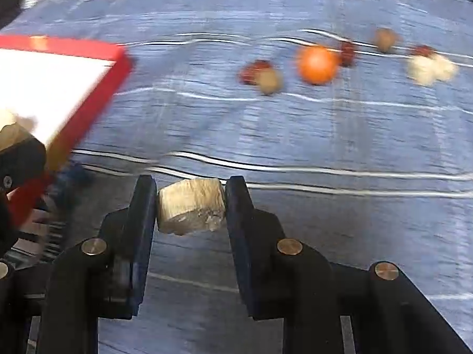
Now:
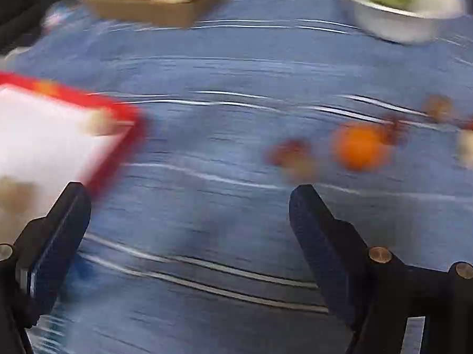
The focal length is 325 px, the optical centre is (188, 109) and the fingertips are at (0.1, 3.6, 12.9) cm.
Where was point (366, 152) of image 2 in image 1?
[325, 71]
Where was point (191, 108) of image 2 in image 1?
[168, 47]
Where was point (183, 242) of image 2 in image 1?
[167, 144]
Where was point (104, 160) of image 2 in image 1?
[94, 91]
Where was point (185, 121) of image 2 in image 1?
[163, 57]
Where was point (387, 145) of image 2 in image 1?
[343, 67]
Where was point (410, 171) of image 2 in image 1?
[365, 86]
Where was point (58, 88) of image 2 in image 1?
[49, 41]
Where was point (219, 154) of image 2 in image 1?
[193, 76]
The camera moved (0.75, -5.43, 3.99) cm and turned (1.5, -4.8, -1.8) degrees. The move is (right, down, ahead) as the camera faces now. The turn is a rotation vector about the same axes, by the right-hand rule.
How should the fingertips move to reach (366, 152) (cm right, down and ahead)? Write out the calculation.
Same point in image 1: (325, 71)
Lens distortion: too large to triangulate
Depth by eye ≈ 19.2 cm
Right of the camera ≈ 11.9 cm
Down from the camera ≈ 2.9 cm
Offset = (right, down, depth) - fingertips = (11.9, 2.9, 19.2) - (0.1, 3.6, 12.9) = (11.8, -0.7, 6.3) cm
Between the fingers? no
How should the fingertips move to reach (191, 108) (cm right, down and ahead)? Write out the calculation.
Same point in image 1: (168, 47)
Lens distortion: small
Corrected for the turn = (168, 47) rotated by (-1.5, 4.8, 1.8) degrees = (197, 56)
Shift in y = 56 - 108 = -52 px
Pixels from centre = 56 - 109 = -53 px
Depth = (focal length · move down - pixels from centre · move ahead) / shift = (325 · (-5.43) - (-53) · 3.99) / (-52) = (-1764.75 - (-211.47)) / (-52) = -1553.28 / (-52) = 29.9 cm
Right of the camera = (x - centre x) · depth / focal length = (191 - 188) · 29.9 / 325 = 0.3 cm
Down from the camera = (y - centre y) · depth / focal length = (108 - 109) · 29.9 / 325 = -0.1 cm
Offset = (right, down, depth) - fingertips = (0.3, -0.1, 29.9) - (0.1, 3.6, 12.9) = (0.2, -3.7, 17.0) cm
Between the fingers? no
